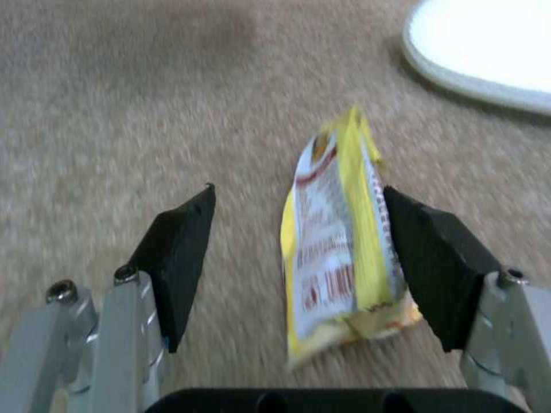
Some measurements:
Between the yellow wrapper at <339, 241> and the surface at <150, 318>, how far is it? No need to be exact.
Answer: 81 millimeters.
How much distance lies between the surface at <530, 159> and the surface at <302, 50>, point to point? No need to be exact.
Answer: 191 millimeters.
Between the surface at <413, 176> and the surface at <475, 19>, how far is it? No need to be exact.
Answer: 144 millimeters.
If I drew a straight line from the surface at <349, 278> to the surface at <327, 114>, how long would it be? No need to be exact.
Answer: 121 millimeters.
From this vantage point, how far off is the yellow wrapper at <339, 241>? No need to be exact.
Answer: 126 millimeters.
What distance separates the surface at <302, 50> from the camera? No need to be exact.
Answer: 269 millimeters.
